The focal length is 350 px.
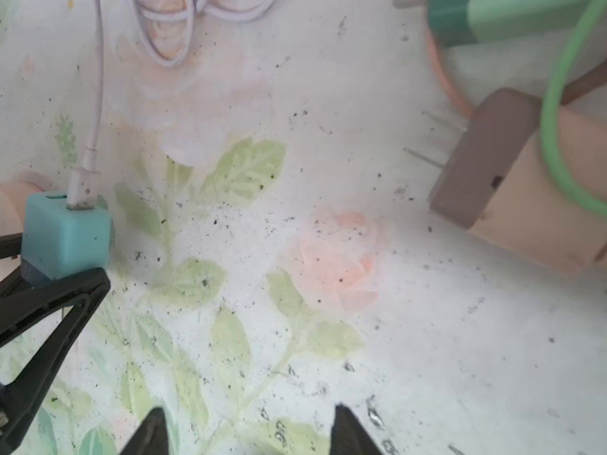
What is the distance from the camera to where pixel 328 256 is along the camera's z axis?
0.170m

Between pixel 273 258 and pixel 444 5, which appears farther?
pixel 273 258

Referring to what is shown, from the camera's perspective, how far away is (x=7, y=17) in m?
0.233

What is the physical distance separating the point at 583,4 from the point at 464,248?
7.8 centimetres

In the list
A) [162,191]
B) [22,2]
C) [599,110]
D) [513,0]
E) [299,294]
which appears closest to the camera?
[513,0]

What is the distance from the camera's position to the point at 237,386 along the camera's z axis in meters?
0.194

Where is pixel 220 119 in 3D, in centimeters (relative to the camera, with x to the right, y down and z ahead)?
(-4.5, -5.3, 18.1)

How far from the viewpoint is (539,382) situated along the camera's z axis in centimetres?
14.8

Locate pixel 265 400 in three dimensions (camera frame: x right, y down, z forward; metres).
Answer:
(-0.022, 0.086, 0.189)

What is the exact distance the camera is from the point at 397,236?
0.159 m

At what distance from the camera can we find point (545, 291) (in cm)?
14.4

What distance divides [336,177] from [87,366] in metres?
0.220

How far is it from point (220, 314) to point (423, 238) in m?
0.111

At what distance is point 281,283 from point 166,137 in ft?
0.337

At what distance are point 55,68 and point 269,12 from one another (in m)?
0.165

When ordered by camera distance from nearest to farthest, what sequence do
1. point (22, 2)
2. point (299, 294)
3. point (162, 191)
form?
point (299, 294) < point (162, 191) < point (22, 2)

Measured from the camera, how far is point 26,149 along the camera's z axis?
9.42 inches

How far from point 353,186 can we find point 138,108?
13.6 centimetres

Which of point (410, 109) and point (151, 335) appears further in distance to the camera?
point (151, 335)

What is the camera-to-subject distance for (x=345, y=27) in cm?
15.6

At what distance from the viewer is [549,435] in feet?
0.488

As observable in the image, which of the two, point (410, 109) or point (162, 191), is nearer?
point (410, 109)

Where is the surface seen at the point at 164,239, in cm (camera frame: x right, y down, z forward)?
(-8.4, 0.7, 20.2)
